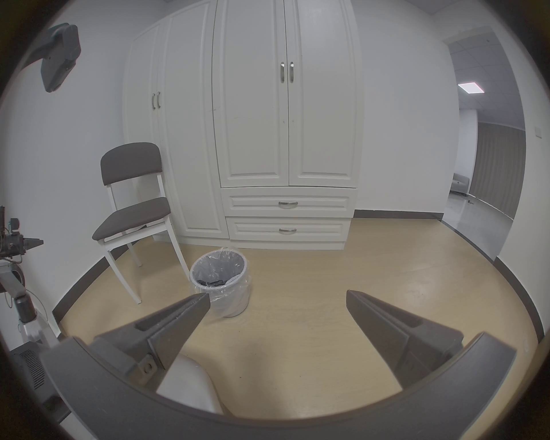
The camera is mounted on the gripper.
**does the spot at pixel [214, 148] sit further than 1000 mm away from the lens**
No.

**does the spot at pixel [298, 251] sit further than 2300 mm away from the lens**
No.

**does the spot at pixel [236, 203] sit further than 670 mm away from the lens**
Yes.

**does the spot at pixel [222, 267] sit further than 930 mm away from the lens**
No.

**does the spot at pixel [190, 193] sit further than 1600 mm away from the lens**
No.

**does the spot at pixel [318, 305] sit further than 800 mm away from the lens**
No.

